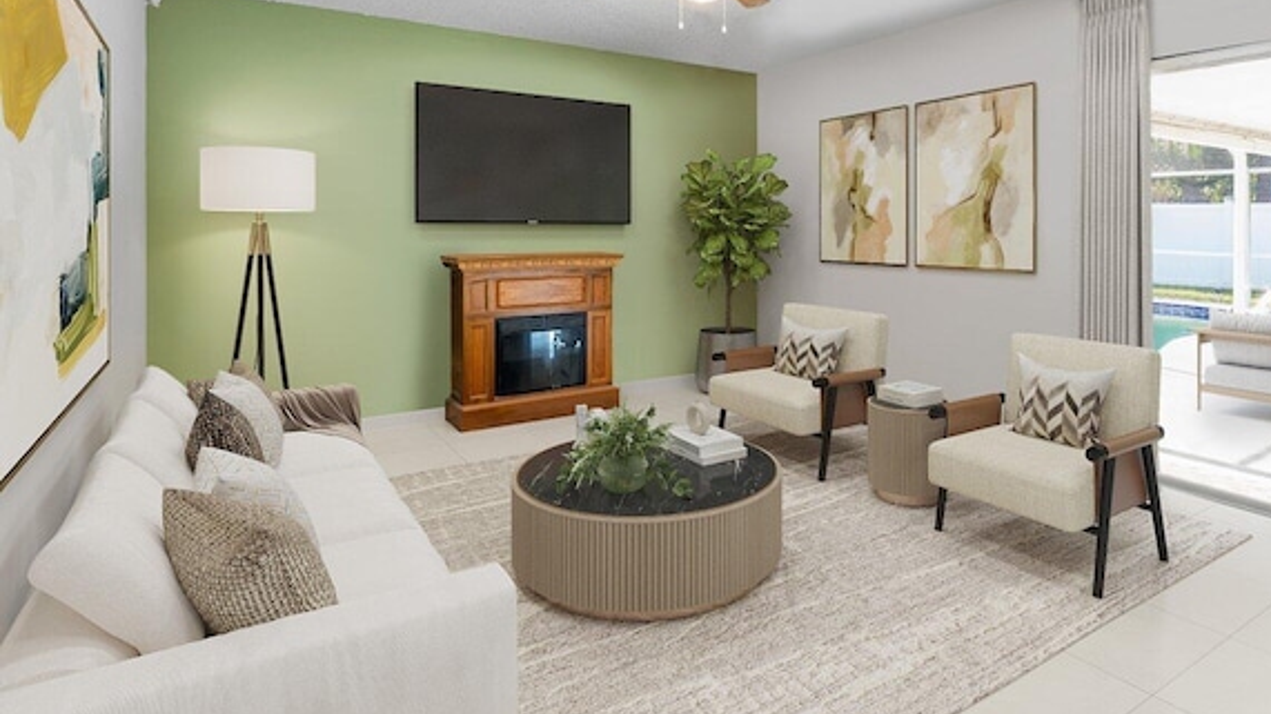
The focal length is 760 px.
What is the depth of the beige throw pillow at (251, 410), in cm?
285.0
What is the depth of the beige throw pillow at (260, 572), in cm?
153.6
